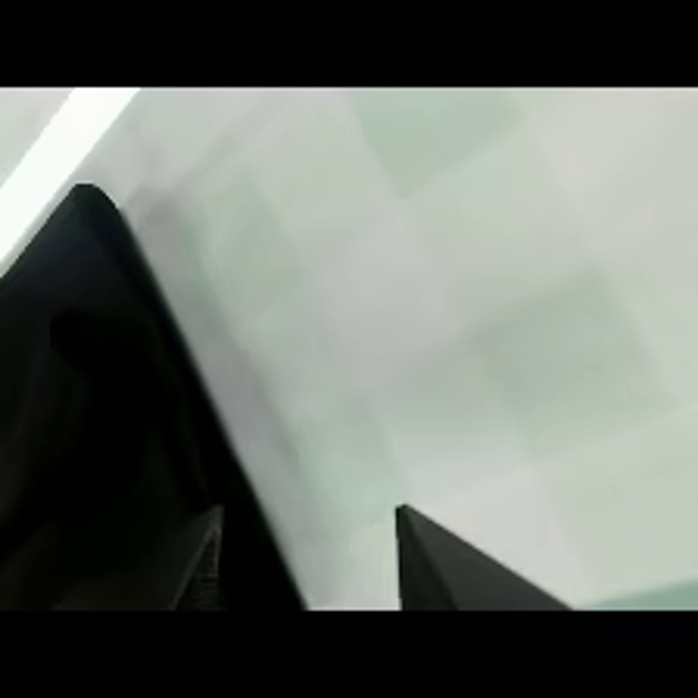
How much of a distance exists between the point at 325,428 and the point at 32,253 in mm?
146

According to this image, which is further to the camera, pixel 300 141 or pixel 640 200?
pixel 300 141

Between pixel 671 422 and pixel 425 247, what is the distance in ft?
0.26

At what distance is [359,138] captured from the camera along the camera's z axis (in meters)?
0.21

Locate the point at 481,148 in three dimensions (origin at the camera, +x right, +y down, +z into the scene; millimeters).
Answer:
(48, -66, 194)

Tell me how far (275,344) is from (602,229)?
110 mm

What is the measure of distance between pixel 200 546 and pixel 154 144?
16.0 cm

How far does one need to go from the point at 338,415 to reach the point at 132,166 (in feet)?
0.41

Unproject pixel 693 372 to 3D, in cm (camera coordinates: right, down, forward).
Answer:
(9.5, -0.4, 17.5)

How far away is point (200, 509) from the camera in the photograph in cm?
27.3

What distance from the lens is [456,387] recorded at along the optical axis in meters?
0.21

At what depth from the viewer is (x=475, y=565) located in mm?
152

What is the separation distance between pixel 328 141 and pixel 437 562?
132mm

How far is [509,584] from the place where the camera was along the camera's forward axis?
14.2 cm

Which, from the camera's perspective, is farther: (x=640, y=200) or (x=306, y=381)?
(x=306, y=381)

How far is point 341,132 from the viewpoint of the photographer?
0.22 m

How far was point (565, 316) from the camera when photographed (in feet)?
0.62

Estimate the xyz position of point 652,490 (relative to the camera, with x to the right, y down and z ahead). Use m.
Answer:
(0.090, 0.026, 0.184)

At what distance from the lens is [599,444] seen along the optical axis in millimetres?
190

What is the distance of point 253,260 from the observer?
0.803 feet

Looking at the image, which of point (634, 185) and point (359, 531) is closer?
point (634, 185)
